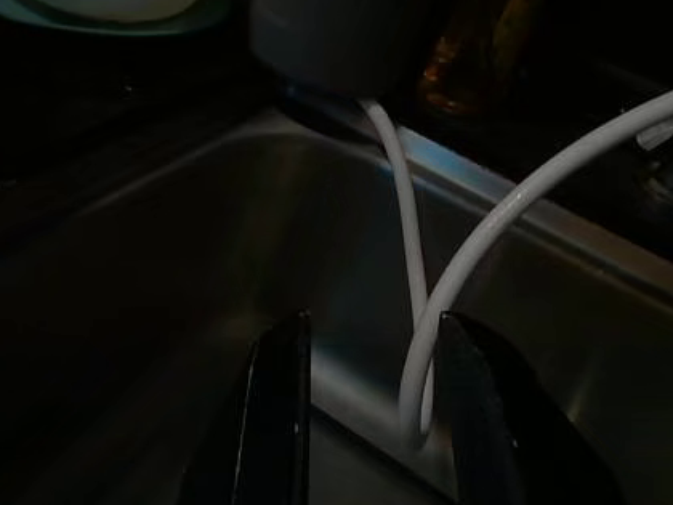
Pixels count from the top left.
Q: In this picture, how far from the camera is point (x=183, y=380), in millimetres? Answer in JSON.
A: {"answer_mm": 467}
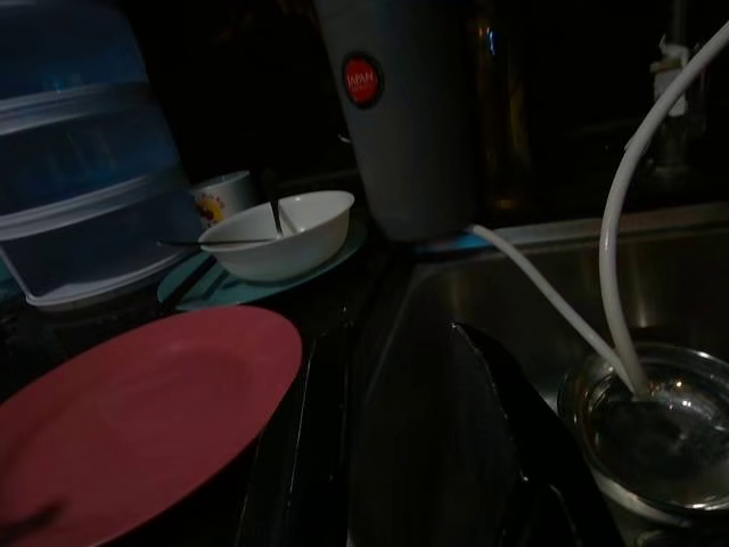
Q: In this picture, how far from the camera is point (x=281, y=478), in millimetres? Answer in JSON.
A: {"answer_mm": 63}
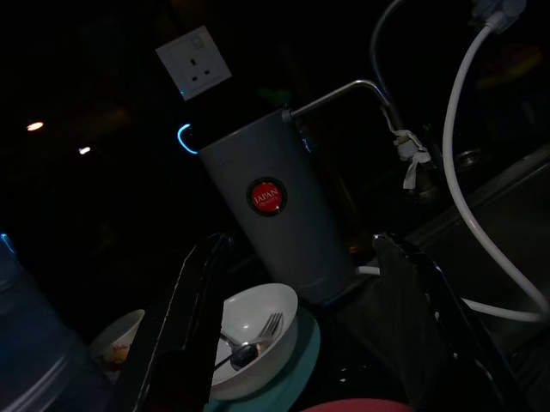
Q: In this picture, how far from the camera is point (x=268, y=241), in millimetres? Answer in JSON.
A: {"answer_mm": 432}
